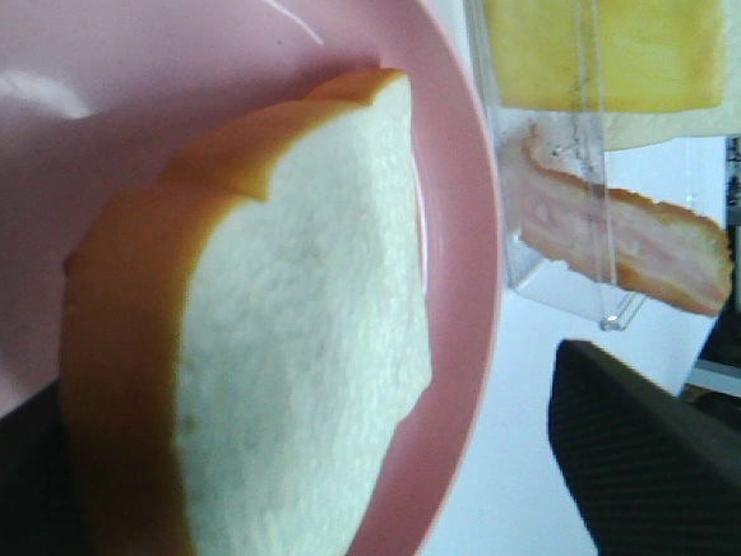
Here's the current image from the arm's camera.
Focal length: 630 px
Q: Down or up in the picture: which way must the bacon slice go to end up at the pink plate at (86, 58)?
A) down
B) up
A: B)
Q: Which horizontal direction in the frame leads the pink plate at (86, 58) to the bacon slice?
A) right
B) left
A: A)
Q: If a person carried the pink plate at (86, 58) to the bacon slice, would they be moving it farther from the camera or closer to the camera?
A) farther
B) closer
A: A)
